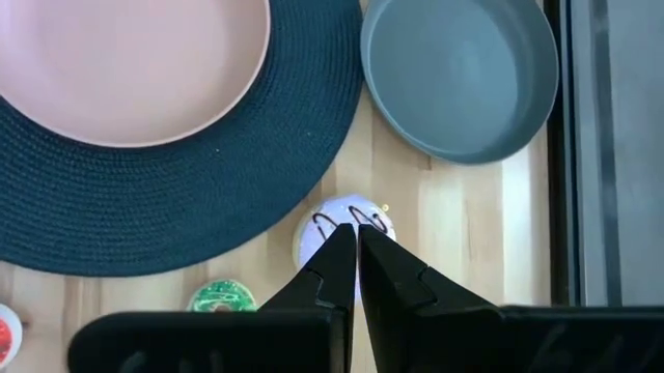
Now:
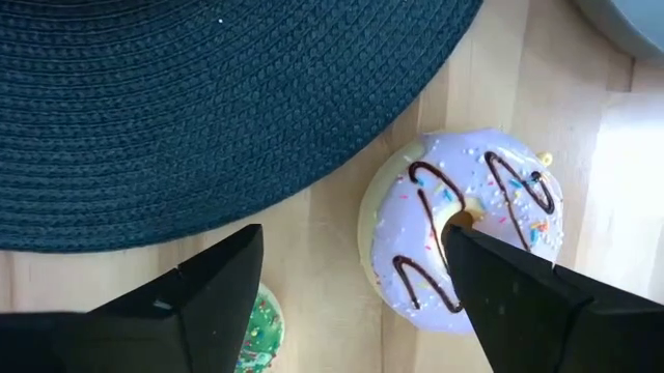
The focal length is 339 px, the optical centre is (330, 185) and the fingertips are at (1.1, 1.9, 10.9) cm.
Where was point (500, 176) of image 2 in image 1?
[357, 217]
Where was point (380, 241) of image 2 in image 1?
[301, 250]
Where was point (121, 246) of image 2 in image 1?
[164, 270]
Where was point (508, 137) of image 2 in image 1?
[364, 197]
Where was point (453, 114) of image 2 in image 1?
[340, 187]
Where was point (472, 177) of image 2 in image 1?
[344, 218]
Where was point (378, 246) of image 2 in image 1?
[300, 255]
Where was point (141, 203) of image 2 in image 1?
[176, 245]
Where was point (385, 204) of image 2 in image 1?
[303, 234]
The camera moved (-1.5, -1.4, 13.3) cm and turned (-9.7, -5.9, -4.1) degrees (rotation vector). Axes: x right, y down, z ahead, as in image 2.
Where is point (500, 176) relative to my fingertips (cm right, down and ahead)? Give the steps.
In image 1: (357, 217)
Lens distortion: small
Corrected for the turn = (357, 217) rotated by (9.7, 5.9, 4.1) degrees = (392, 163)
Shift in x = 392 - 500 = -108 px
Pixels from centre = 392 - 330 = 62 px
Depth = (focal length * move right - pixels from centre * move ahead) / shift = (339 * (-1.5) - 62 * 13.3) / (-108) = (-508.5 - 824.6) / (-108) = -1333.1 / (-108) = 12.3 cm
Right of the camera = (x - centre x) * depth / focal length = (500 - 330) * 12.3 / 339 = 6.2 cm
Down from the camera = (y - centre y) * depth / focal length = (176 - 185) * 12.3 / 339 = -0.3 cm
From the fingertips = (right, down, depth) - fingertips = (6.2, -0.3, 12.3) - (1.1, 1.9, 10.9) = (5.1, -2.2, 1.4) cm
Is that point where the fingertips would close? no
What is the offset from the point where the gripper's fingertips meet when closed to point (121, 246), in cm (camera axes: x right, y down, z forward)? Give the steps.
In image 1: (164, 270)
Lens distortion: small
Corrected for the turn = (164, 270) rotated by (9.7, 5.9, 4.1) degrees = (205, 199)
Shift in x = 205 - 121 = 84 px
Pixels from centre = 205 - 330 = -125 px
Depth = (focal length * move right - pixels from centre * move ahead) / shift = (339 * (-1.5) - (-125) * 13.3) / 84 = (-508.5 - (-1662.5)) / 84 = 1154 / 84 = 13.7 cm
Right of the camera = (x - centre x) * depth / focal length = (121 - 330) * 13.7 / 339 = -8.4 cm
Down from the camera = (y - centre y) * depth / focal length = (246 - 185) * 13.7 / 339 = 2.5 cm
From the fingertips = (right, down, depth) - fingertips = (-8.4, 2.5, 13.7) - (1.1, 1.9, 10.9) = (-9.5, 0.6, 2.8) cm
Is that point where the fingertips would close? no
